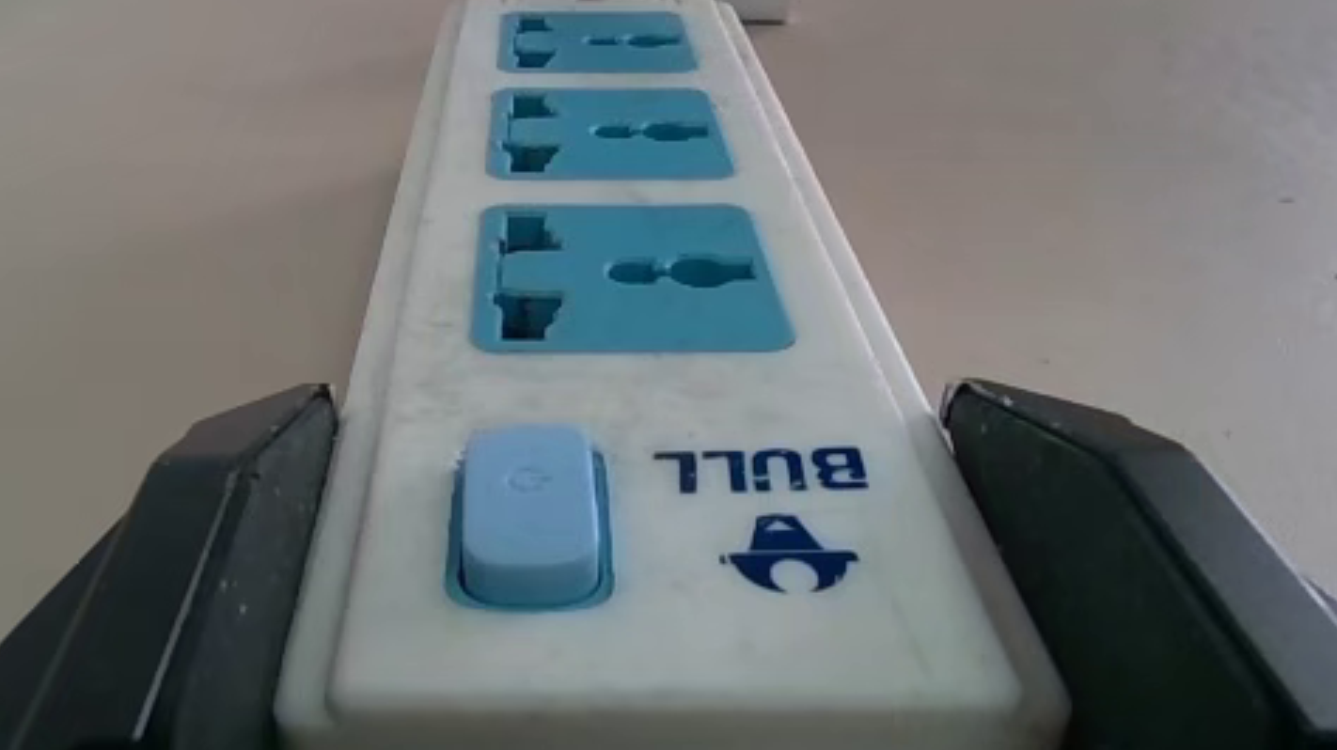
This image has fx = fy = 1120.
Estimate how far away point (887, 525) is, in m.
0.089
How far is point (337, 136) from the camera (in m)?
0.239
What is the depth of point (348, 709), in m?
0.075
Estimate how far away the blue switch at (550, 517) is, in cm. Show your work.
True size: about 1.1 cm
Endpoints: (458, 517), (605, 517)
Size in pixels = 605 - 458 = 147 px
Distance = focal length * true size / size in pixels = 1120 * 1.1 / 147 = 8.4 cm
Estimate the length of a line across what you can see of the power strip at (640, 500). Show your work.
True size: about 5.4 cm
Endpoints: (322, 506), (965, 495)
Size in pixels = sqrt((965 - 322)^2 + (506 - 495)^2) = 643 px
